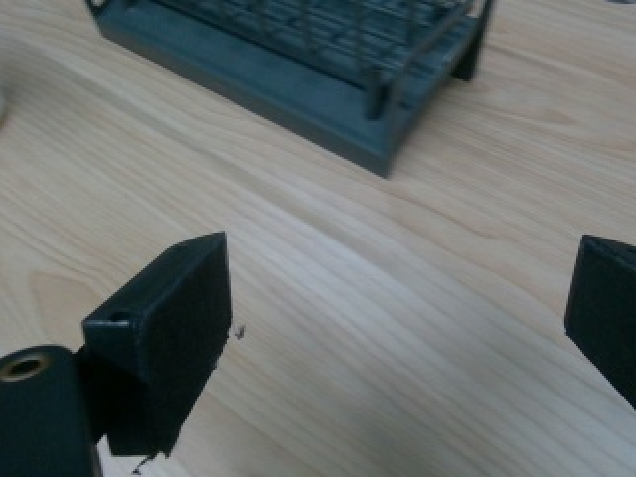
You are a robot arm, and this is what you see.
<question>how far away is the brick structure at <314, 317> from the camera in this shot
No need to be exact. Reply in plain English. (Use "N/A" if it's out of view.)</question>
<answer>N/A</answer>
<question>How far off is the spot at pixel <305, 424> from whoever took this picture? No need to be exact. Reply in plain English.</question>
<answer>From the viewpoint of this photo, the spot at pixel <305, 424> is 15 centimeters away.</answer>
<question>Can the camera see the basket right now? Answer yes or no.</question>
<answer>Yes.</answer>
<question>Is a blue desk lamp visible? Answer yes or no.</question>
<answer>No.</answer>
